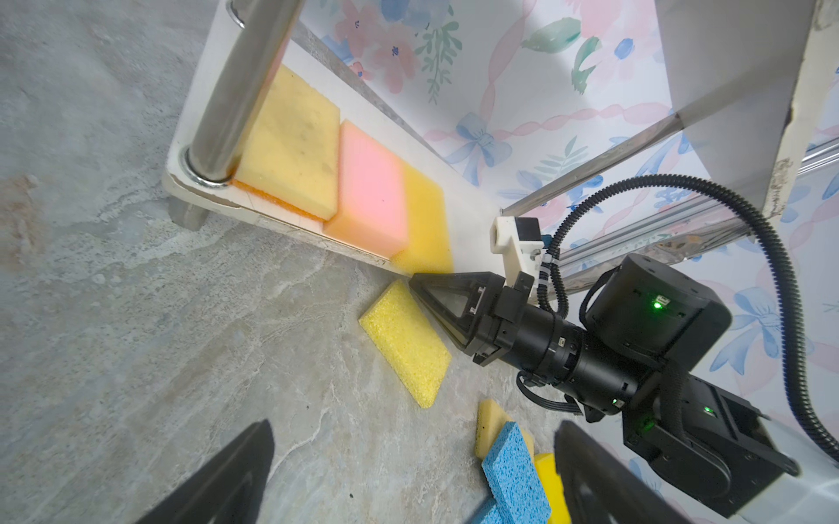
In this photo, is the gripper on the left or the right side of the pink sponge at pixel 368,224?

right

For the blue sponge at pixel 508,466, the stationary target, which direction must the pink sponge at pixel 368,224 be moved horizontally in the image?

right

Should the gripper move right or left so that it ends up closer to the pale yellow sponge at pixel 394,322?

left

